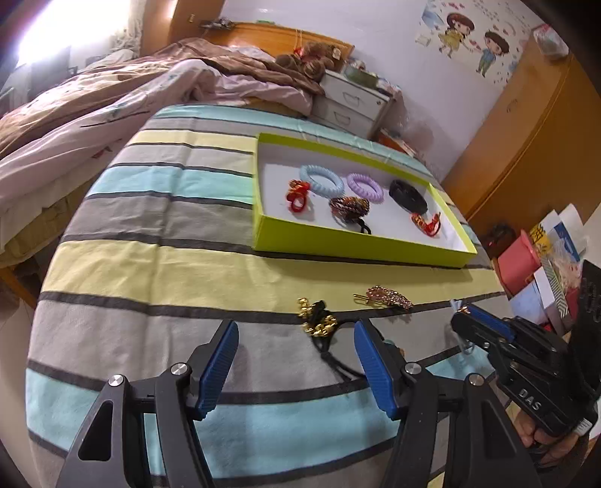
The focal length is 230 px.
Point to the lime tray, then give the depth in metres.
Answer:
(357, 246), 0.181 metres

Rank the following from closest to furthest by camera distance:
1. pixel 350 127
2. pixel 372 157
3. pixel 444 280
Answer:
1. pixel 444 280
2. pixel 372 157
3. pixel 350 127

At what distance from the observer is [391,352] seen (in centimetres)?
8.7

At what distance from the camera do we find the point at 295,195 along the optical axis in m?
0.197

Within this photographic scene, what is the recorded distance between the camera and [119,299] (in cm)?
10.9

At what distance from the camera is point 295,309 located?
0.153 meters

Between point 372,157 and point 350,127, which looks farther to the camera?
point 350,127

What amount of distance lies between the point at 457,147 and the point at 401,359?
181.3 cm

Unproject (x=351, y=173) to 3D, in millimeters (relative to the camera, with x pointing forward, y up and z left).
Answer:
(288, 120, -72)

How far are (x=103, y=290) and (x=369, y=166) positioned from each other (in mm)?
322

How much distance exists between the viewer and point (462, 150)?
3.979ft

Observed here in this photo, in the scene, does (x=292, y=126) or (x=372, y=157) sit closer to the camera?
(x=292, y=126)

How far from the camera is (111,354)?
0.090m

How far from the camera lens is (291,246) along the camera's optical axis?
0.558 ft

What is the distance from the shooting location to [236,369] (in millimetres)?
118

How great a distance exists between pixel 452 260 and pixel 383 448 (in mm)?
221

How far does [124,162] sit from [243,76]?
88.0 cm

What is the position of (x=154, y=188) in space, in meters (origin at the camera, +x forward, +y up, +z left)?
(0.169, 0.066, 0.127)
